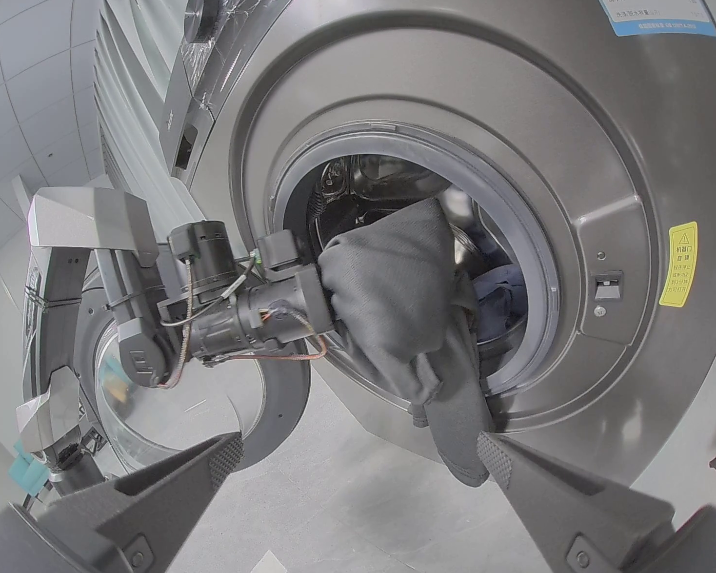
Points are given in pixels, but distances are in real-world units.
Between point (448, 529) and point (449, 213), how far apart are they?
580mm

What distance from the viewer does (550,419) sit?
21.0cm

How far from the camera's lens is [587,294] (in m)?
0.135

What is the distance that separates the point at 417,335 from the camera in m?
0.188

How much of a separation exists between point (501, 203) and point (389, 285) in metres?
0.091

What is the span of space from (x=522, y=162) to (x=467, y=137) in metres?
0.035

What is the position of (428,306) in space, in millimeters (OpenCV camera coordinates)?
(54, 14, 187)

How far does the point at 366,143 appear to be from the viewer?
165 millimetres

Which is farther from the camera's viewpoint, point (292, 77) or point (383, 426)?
point (383, 426)

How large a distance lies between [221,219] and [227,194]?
7.0 centimetres

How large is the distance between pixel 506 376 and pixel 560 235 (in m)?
0.152

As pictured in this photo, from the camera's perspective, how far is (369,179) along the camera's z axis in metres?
0.535

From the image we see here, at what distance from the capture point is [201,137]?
0.838 ft

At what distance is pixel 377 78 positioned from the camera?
139 millimetres

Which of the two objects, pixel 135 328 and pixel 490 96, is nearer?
pixel 490 96

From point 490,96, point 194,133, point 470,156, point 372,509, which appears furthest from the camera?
point 372,509

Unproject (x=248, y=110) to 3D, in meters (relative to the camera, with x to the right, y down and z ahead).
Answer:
(-0.102, -0.168, 0.202)

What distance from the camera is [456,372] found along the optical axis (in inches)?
9.42

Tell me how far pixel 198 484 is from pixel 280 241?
19.5 centimetres

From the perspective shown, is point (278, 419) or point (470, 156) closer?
point (470, 156)

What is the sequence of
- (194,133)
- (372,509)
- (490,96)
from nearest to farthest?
(490,96), (194,133), (372,509)

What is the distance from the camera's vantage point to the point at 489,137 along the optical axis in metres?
0.126

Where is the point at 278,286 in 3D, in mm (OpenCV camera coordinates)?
(-67, -1, 208)
